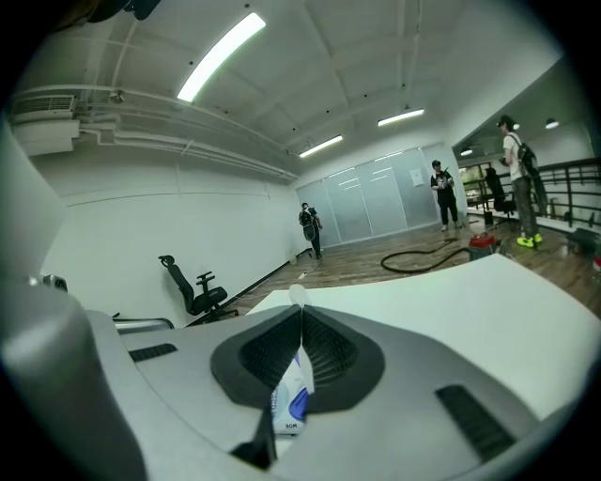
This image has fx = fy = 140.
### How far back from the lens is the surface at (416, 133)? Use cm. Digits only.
280.6

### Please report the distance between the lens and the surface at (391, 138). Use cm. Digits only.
318.6

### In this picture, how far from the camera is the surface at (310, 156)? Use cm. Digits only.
443.8

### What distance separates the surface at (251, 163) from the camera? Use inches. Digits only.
116.4

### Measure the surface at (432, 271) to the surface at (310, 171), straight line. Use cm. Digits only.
436.8

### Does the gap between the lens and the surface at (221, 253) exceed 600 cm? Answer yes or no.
no

